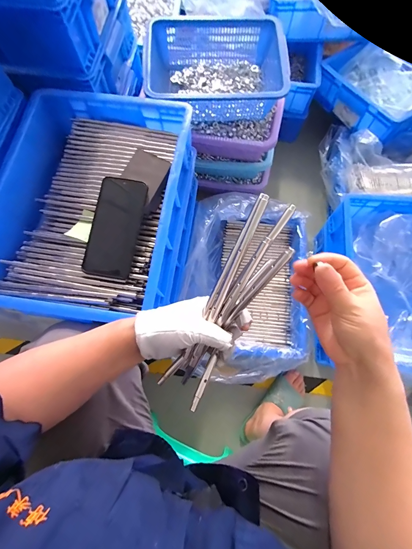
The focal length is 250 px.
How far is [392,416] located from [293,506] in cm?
18.3

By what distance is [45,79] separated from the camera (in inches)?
19.13

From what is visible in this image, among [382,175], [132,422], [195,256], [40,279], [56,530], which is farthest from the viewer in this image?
[382,175]

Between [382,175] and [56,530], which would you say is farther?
[382,175]

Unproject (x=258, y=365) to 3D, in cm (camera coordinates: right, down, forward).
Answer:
(13.4, 23.3, 64.6)

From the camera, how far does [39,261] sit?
41.9 centimetres

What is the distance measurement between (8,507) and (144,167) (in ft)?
1.485

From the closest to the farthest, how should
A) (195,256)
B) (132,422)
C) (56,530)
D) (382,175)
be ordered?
(56,530) → (132,422) → (195,256) → (382,175)

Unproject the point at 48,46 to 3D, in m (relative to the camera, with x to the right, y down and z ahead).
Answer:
(-0.298, -0.432, 0.476)

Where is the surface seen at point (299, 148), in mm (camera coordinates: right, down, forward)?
(388, -526, 1048)

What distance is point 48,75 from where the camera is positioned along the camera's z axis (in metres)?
0.485

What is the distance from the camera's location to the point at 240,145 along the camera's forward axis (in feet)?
2.036

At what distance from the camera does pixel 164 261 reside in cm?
47.7

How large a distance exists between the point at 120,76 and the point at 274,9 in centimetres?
52.0

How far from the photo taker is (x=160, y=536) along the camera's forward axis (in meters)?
0.192

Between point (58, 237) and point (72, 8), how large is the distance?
1.231 ft

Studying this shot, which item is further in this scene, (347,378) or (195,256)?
(195,256)

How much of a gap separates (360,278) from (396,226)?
50.2 centimetres

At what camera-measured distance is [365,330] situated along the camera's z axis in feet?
0.735

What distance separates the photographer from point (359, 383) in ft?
0.778

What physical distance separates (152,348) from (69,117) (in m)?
0.517

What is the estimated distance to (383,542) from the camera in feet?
0.674

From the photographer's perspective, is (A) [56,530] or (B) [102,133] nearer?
(A) [56,530]
